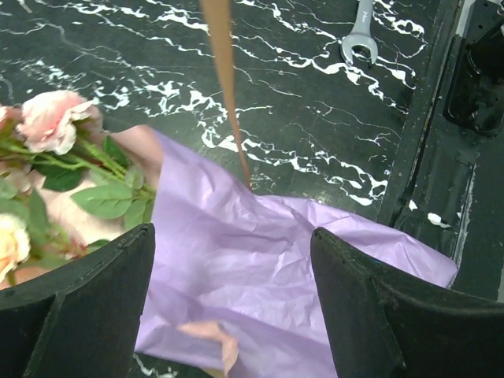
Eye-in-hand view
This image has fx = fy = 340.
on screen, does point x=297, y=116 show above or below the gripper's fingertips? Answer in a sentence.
Point x=297, y=116 appears above the gripper's fingertips in the image.
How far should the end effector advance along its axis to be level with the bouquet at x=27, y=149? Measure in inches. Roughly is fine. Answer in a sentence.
That'd be 6 in.
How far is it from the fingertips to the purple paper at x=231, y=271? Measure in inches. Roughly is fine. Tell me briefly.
roughly 5 in
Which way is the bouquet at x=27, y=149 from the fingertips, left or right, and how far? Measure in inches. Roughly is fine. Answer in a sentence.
It's 8 in left.
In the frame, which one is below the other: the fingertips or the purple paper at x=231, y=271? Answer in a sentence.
The purple paper at x=231, y=271 appears below the fingertips in the frame.
